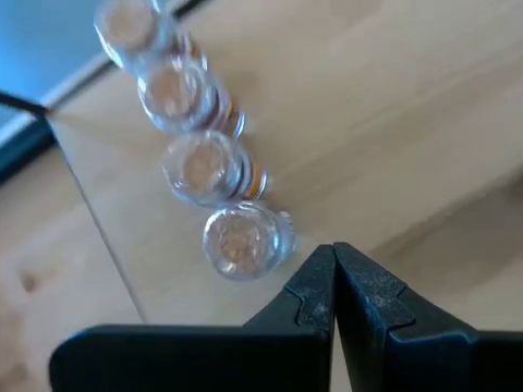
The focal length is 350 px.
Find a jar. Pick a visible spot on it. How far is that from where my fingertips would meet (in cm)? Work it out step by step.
Where the fingertips would meet: pixel (329, 260), depth ≈ 11.0 cm
Jar: pixel (248, 241), depth ≈ 16.3 cm
Forward = object depth − fingertip depth = 16.3 − 11.0 = 5.3 cm
Right of the fingertips ≈ -3.2 cm
Down from the fingertips ≈ 0.0 cm
Straight-line distance = √(forward² + right² + down²) = √(5.3² + (-3.2)² + 0.0²) = 6.2 cm
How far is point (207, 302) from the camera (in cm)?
22.5
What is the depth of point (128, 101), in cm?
24.2
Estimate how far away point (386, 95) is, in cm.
21.4
